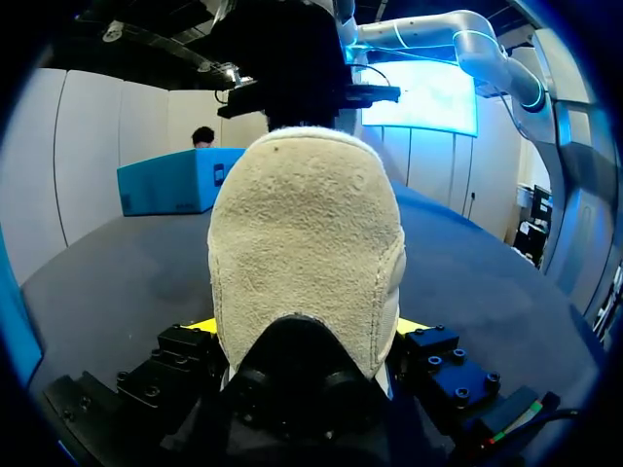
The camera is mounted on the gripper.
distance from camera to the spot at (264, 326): 67 millimeters
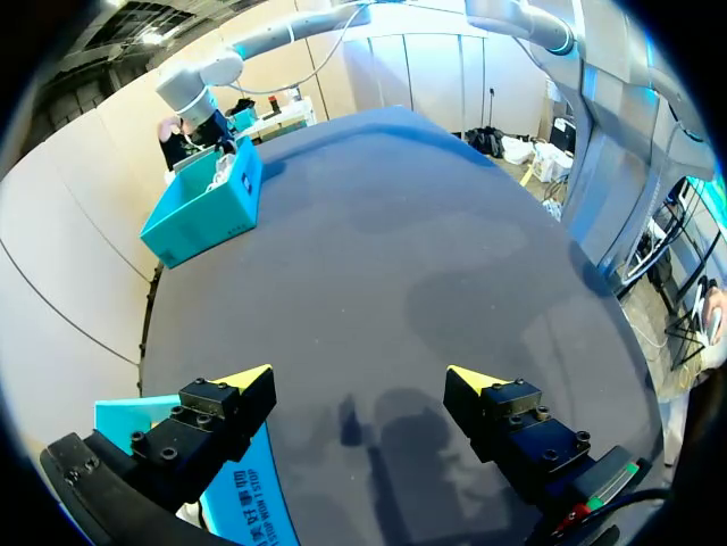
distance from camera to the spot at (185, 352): 357 millimeters
